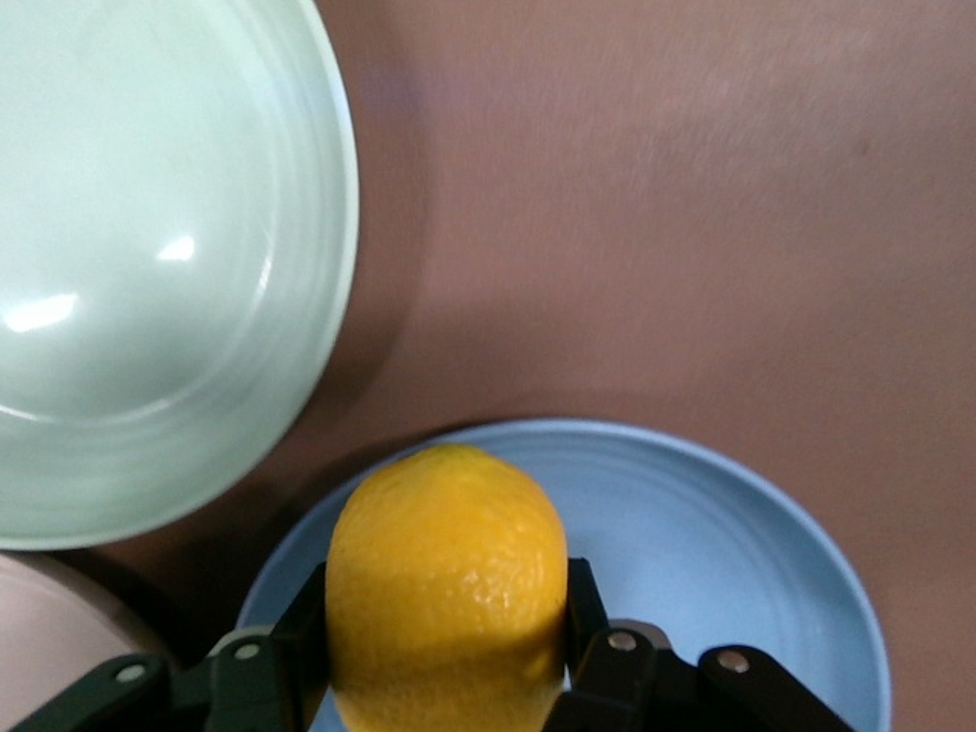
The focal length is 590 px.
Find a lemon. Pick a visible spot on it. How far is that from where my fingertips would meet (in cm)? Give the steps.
Where the fingertips would meet: at (452, 583), depth: about 16.4 cm
Lemon: at (447, 580), depth: about 12.2 cm
Ahead = object depth - fingertip depth = 12.2 - 16.4 = -4.2 cm
Right of the fingertips: about 0.2 cm
Down from the fingertips: about -1.6 cm
Total distance = sqrt(ahead^2 + right^2 + down^2) = sqrt((-4.2)^2 + 0.2^2 + (-1.6)^2) = 4.5 cm
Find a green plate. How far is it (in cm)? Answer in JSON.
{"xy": [154, 260], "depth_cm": 15.8}
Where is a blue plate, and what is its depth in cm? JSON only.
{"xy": [731, 534], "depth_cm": 16.7}
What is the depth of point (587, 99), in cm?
15.9
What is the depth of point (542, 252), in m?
0.17
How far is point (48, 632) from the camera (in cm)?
17.0
